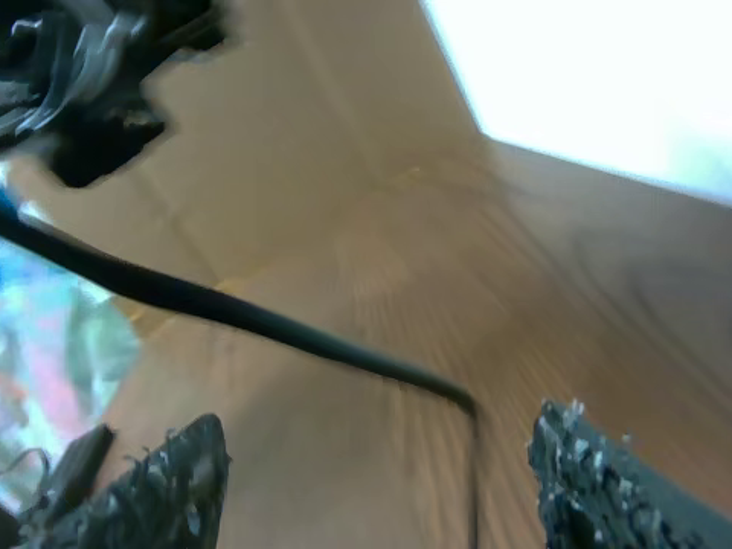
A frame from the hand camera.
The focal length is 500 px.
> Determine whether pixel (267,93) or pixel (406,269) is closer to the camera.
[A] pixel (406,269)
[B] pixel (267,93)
[A]
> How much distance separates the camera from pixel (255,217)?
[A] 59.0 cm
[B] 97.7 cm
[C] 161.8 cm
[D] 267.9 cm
[B]
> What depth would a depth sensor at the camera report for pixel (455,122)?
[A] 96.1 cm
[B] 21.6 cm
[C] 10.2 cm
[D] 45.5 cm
[A]
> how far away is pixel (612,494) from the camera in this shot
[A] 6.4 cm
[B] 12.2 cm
[A]
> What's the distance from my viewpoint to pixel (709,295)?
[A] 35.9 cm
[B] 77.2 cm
[A]
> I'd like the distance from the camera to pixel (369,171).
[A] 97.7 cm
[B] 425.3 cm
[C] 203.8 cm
[A]
